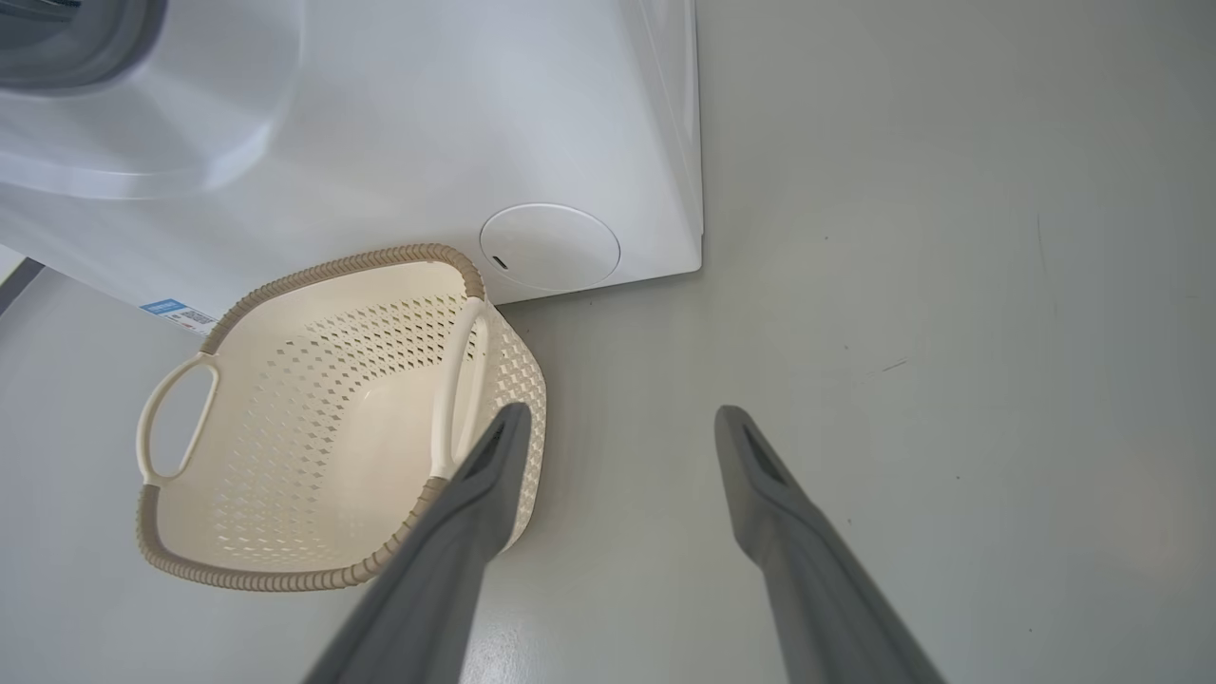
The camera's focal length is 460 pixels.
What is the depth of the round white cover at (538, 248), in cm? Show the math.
Physical size ≈ 10.6 cm
Opposite edges: (481, 248), (620, 248)
Size in pixels = 620 − 481 = 139 px
Distance from the camera = focal length × physical size / size in pixels = 460 × 10.6 / 139 = 35.1 cm
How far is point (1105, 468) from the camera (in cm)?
24.1
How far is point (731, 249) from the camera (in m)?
0.388
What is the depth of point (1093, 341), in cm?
26.8
